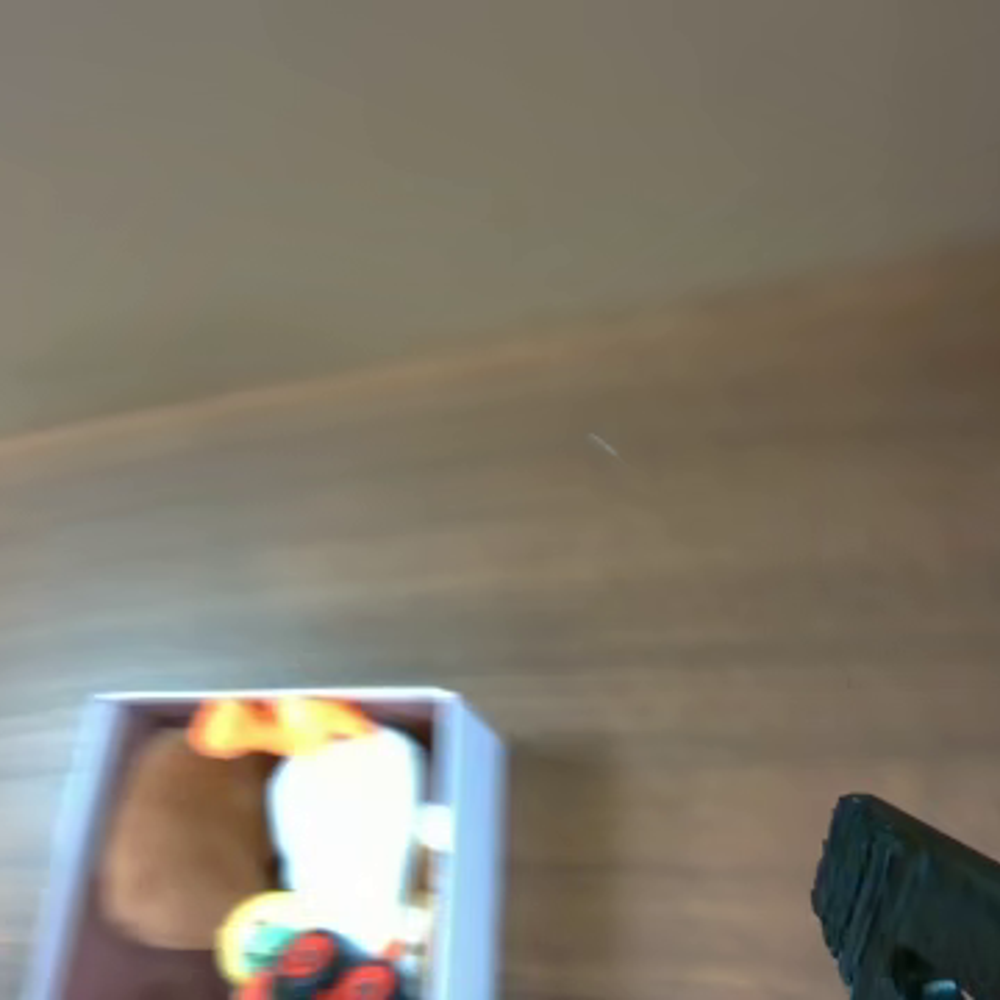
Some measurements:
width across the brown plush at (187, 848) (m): 0.080
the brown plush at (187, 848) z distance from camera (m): 0.424
